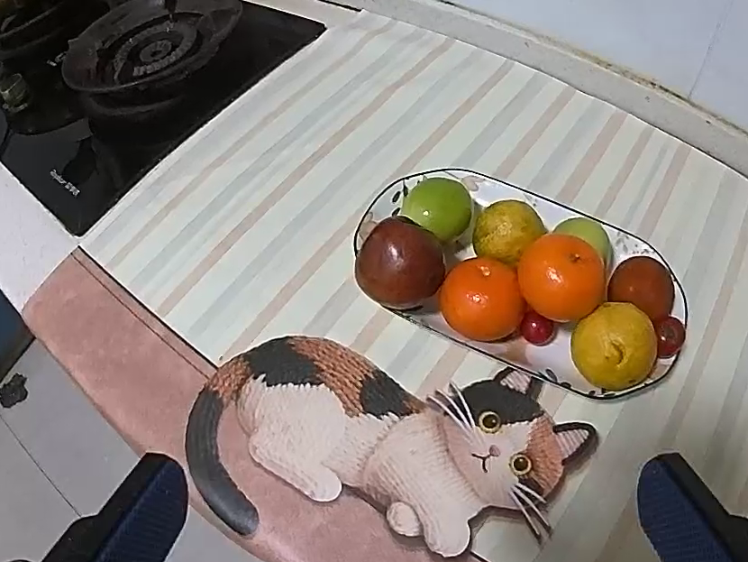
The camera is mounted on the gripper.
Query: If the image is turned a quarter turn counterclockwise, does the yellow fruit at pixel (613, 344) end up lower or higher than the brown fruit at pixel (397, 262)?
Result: Higher
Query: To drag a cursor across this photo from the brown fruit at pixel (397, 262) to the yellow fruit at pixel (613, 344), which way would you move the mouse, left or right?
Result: Right
